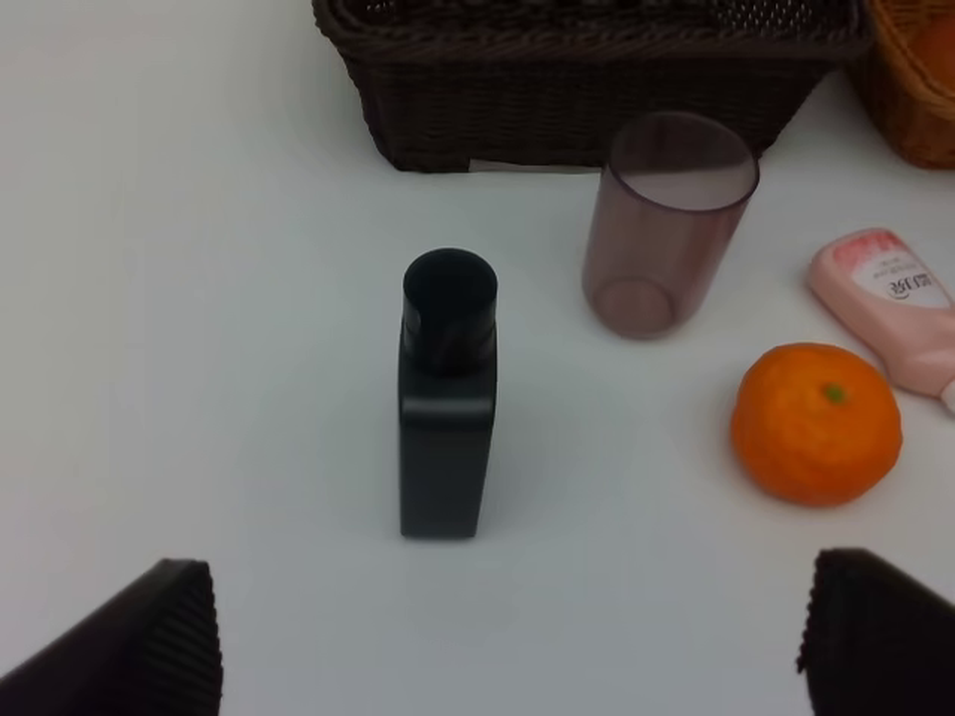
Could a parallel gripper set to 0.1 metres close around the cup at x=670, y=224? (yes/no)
yes
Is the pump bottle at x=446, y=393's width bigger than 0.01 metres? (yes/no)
yes
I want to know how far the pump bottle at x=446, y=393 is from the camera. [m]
0.297
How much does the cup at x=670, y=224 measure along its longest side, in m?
0.114
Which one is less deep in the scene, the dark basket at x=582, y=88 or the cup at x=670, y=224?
cup
